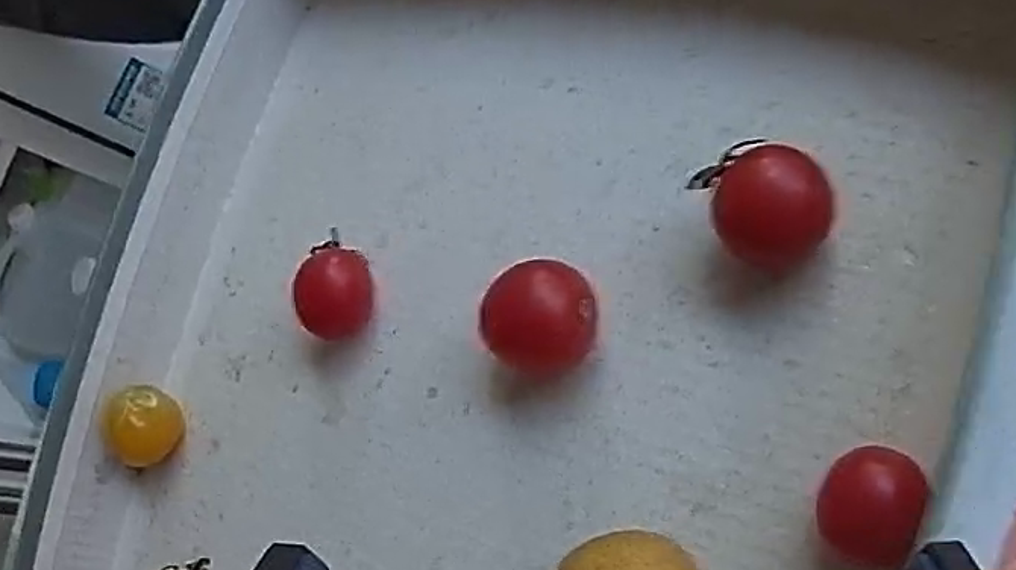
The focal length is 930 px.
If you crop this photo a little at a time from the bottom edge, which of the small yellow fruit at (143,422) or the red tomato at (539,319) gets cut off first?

The small yellow fruit.

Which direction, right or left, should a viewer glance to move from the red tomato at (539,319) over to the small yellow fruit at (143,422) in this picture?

Left.

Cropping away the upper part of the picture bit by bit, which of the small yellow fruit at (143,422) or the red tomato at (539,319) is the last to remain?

The small yellow fruit.

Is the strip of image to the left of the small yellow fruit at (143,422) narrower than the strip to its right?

Yes.

